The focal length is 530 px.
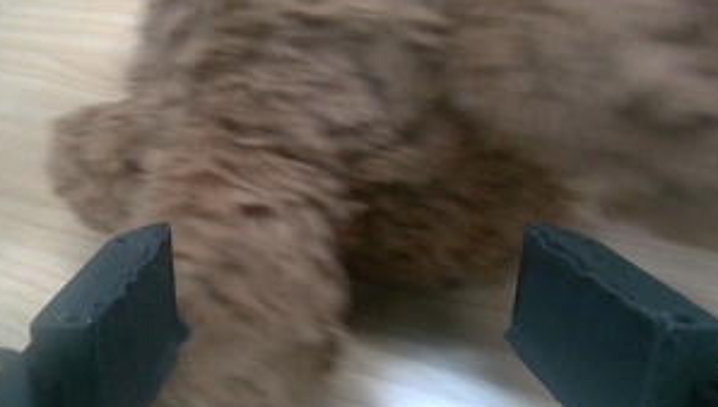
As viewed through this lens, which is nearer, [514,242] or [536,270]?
[536,270]

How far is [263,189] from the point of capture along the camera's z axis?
133 mm

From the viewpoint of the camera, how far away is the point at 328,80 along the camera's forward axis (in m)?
0.132

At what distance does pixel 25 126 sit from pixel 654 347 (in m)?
0.301

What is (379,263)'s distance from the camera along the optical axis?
0.536 ft

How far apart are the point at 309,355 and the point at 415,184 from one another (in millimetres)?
53

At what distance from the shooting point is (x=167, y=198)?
120mm

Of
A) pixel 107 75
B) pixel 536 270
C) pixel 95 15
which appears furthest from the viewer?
pixel 95 15

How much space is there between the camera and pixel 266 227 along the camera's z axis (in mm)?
131

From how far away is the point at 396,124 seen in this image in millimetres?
133

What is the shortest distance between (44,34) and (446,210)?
32.0 centimetres

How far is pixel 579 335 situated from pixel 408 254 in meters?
0.077

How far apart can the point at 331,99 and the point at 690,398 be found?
9.5 centimetres

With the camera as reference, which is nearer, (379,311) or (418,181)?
(418,181)

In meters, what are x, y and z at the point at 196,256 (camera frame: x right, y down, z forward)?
(-0.037, 0.012, 0.114)

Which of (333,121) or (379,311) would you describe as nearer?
(333,121)

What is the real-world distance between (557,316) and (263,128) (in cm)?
8.3

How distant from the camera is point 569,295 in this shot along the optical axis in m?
0.085

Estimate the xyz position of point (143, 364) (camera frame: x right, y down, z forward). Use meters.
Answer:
(-0.031, 0.023, 0.071)

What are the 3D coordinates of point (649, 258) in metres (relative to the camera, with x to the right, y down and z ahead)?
(0.088, 0.017, 0.170)

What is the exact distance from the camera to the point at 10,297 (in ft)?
0.629

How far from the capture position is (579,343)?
82 mm

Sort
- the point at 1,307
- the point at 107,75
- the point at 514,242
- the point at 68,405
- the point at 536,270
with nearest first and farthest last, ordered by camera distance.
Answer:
the point at 68,405 < the point at 536,270 < the point at 514,242 < the point at 1,307 < the point at 107,75
